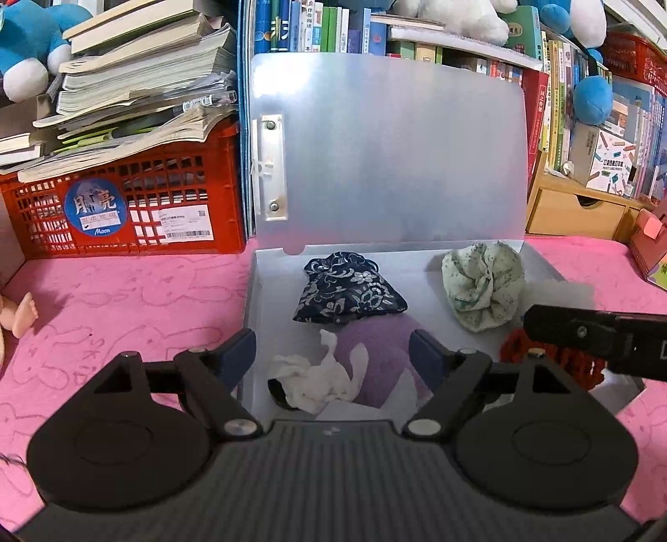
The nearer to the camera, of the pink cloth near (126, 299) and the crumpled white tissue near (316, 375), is the crumpled white tissue.
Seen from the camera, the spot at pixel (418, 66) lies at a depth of 10.4 inches.
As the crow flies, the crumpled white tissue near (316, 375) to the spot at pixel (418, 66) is 11.7 inches.
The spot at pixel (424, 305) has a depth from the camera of 10.3 inches.
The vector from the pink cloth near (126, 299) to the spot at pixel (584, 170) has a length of 24.5 inches.
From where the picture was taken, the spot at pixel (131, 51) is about 7.8 inches away.
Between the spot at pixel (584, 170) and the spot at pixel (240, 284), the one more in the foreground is the spot at pixel (240, 284).
